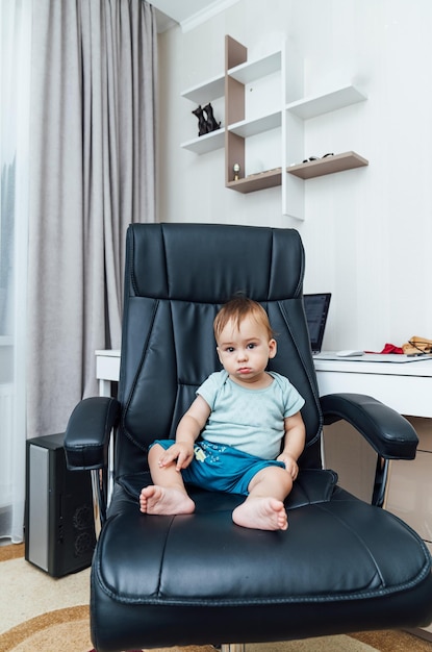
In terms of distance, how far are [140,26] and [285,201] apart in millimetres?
1330

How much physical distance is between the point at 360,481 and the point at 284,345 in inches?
30.0

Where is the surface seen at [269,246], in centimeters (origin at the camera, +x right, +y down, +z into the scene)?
(15, -22, 140)

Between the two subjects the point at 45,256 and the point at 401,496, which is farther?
the point at 45,256

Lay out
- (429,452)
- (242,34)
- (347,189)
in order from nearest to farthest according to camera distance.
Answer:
1. (429,452)
2. (347,189)
3. (242,34)

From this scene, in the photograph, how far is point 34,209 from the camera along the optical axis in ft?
6.63

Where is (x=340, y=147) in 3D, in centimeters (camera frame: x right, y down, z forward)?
(50, -71, 198)

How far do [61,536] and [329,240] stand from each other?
4.84ft

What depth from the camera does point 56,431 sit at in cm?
208

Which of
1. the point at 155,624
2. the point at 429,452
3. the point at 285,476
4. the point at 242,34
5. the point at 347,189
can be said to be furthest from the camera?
the point at 242,34

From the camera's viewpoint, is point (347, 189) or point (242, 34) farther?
point (242, 34)

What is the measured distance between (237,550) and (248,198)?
1.81 meters

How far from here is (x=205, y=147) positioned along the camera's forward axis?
243 centimetres

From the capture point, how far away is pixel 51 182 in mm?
2092

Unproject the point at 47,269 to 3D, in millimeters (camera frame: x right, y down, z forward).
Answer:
(-699, -235, 2072)

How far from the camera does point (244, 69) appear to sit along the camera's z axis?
7.09 feet

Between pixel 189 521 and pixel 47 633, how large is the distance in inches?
32.7

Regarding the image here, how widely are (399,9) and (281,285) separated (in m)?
1.24

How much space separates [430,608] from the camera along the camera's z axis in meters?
0.76

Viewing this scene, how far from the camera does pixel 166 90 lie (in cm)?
273

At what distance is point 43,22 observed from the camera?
2055 millimetres

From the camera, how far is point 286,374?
131 centimetres
